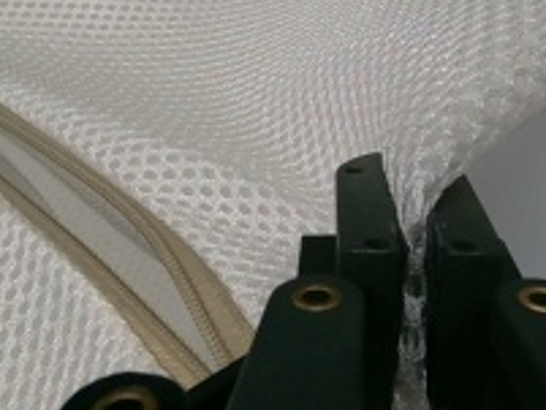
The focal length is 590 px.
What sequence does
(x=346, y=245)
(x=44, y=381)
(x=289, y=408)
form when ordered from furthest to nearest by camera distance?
(x=44, y=381), (x=346, y=245), (x=289, y=408)

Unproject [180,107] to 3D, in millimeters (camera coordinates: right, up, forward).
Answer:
(-31, 34, 209)

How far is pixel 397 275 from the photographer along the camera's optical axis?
0.080 metres

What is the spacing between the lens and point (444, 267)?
7.7 centimetres

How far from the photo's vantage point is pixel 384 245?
8.0 centimetres

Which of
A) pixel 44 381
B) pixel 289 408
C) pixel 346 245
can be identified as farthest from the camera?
pixel 44 381

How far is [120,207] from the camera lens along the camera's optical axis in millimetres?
156

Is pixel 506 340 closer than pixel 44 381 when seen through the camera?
Yes

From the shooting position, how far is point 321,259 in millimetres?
86

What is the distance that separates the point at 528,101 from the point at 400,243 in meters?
0.047

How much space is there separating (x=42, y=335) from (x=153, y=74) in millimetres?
105

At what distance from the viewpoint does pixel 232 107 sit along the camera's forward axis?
202 mm

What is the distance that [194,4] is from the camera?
242mm

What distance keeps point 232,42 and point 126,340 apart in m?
0.124

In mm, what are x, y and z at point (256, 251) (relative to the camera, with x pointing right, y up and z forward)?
(-3, -9, 123)

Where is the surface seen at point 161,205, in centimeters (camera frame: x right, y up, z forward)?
(-2.5, 0.0, 14.0)

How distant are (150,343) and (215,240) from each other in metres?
0.034

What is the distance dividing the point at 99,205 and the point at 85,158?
13mm

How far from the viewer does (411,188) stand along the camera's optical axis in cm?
9.3

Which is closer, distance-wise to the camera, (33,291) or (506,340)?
(506,340)

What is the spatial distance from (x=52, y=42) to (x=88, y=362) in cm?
14.0

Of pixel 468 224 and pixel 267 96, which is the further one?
pixel 267 96

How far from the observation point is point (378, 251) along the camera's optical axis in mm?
79
